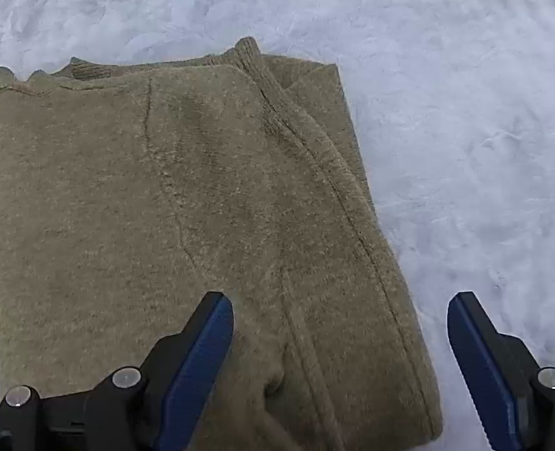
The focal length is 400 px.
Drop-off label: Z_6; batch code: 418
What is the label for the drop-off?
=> The drop-off label is Z_6.
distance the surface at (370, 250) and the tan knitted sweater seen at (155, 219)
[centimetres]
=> 11.1 centimeters
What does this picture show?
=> A brownish, folded piece of knitted clothing lies on a pale, soft-looking surface, with two gripper fingers in front of it.
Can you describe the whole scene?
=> A brown knitted garment with visible seams is spread and partly folded over a pale, bluish-white surface that looks soft and fluffy. Two dark gripper fingers with blue inner sides and round metal fasteners reach in from the bottom of the view.
